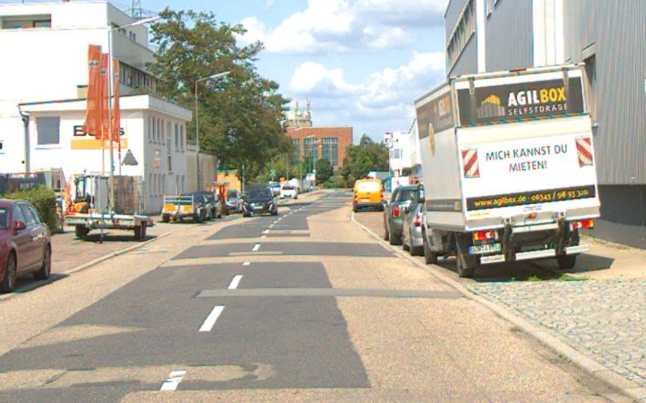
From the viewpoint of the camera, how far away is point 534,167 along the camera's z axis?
2127 cm

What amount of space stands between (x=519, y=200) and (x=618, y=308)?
19.4ft

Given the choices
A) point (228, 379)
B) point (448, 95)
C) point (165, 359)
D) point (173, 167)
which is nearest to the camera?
point (228, 379)

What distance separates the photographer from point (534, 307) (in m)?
16.3

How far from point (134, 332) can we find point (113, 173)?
45890 millimetres

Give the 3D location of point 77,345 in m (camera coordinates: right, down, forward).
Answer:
(-2.45, 1.38, 13.10)

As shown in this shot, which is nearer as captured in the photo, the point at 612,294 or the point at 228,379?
the point at 228,379

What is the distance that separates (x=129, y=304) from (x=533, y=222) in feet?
23.0

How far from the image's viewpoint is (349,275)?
23054 millimetres

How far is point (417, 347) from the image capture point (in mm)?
12608

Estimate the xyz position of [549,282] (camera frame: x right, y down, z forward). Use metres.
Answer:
(3.48, 1.18, 20.11)

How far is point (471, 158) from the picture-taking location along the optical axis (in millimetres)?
21311

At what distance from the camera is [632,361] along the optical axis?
11.4 m

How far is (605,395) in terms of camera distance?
394 inches

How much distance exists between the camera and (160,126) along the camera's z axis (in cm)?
7555

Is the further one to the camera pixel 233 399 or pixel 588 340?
pixel 588 340

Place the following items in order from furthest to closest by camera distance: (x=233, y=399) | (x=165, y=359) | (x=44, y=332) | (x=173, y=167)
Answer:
(x=173, y=167), (x=44, y=332), (x=165, y=359), (x=233, y=399)

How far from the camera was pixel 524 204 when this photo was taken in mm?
21319

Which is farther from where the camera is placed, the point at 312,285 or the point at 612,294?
the point at 312,285

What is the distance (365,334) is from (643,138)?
12.8 meters

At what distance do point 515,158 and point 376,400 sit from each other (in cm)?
1228

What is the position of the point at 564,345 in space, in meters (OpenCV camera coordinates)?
(2.36, 1.35, 12.81)

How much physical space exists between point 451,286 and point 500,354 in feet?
28.2
